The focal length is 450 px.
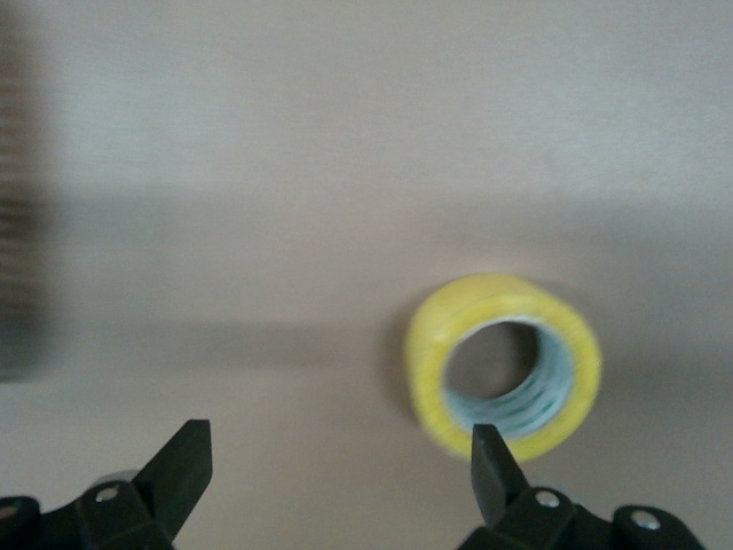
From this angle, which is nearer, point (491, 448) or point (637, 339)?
point (491, 448)

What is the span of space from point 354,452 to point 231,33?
28.1cm

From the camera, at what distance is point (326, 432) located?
0.313 m

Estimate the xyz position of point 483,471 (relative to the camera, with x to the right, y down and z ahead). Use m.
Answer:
(0.034, 0.058, 0.134)

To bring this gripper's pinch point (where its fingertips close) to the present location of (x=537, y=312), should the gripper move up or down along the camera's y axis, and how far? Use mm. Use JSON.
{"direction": "up", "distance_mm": 44}

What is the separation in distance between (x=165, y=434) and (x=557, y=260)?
0.294 meters

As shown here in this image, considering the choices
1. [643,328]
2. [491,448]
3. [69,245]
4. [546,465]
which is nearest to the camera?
[491,448]

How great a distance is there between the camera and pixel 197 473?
0.139 m

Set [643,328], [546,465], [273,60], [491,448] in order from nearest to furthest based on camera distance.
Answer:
[491,448]
[273,60]
[643,328]
[546,465]

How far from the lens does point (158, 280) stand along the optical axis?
0.939 ft

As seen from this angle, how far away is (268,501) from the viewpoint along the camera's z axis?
0.325 metres

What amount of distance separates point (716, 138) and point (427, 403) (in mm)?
242

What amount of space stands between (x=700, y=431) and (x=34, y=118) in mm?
488

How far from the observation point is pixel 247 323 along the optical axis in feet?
0.964

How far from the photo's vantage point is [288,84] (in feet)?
0.856

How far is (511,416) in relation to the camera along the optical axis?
285 millimetres

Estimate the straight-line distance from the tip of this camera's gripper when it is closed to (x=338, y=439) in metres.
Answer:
0.159

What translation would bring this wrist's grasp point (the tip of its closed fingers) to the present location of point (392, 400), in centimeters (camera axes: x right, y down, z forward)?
(2.6, 2.2, 14.5)

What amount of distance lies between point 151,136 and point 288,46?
0.321 ft

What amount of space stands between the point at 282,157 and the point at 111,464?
0.250 meters

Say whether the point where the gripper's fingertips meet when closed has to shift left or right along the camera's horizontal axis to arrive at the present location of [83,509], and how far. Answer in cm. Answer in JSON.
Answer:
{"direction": "left", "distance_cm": 5.5}

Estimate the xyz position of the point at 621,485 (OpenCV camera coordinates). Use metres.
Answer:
(0.187, 0.153, 0.328)

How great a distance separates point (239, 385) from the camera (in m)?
0.304

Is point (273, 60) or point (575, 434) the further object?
point (575, 434)

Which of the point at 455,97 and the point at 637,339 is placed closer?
the point at 455,97

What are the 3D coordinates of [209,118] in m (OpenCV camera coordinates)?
(-0.096, -0.097, 0.264)

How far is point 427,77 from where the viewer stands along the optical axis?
26.2cm
